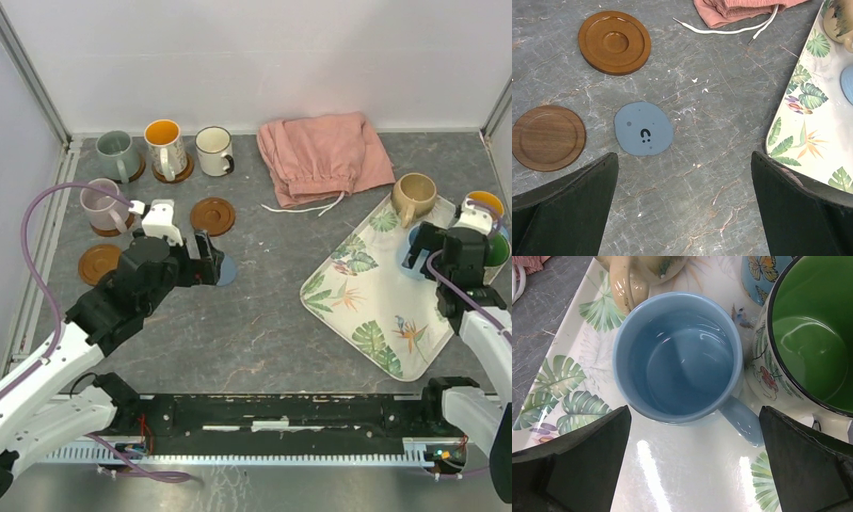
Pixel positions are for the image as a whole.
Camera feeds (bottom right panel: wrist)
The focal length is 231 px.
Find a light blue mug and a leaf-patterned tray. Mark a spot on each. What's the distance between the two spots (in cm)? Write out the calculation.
Light blue mug: pixel (680, 354), depth ≈ 21.7 cm
Leaf-patterned tray: pixel (557, 384), depth ≈ 25.9 cm
Gap in the image plane ≈ 14.5 cm
Depth gap = 25.9 − 21.7 = 4.2 cm
Straight-line distance = √(gap in the image plane² + depth gap²) = √(14.5² + 4.2²) = 15.1 cm
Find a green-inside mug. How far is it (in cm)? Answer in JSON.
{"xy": [845, 330], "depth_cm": 20.0}
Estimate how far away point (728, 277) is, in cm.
24.8
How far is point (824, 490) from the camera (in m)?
0.075
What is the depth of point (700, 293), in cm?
25.0
